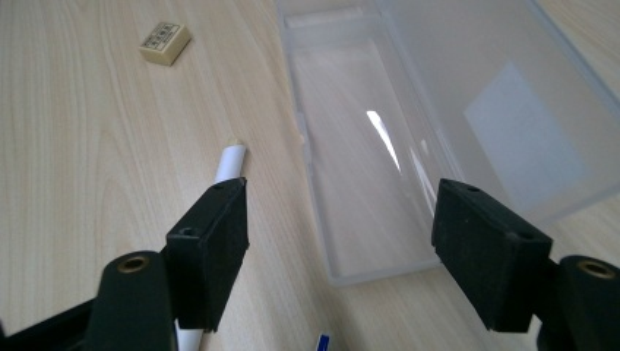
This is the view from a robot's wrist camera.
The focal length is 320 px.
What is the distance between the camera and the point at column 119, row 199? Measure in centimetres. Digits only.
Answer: 18.4
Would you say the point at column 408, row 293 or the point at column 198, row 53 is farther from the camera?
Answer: point at column 198, row 53
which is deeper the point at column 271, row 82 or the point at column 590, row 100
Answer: point at column 271, row 82
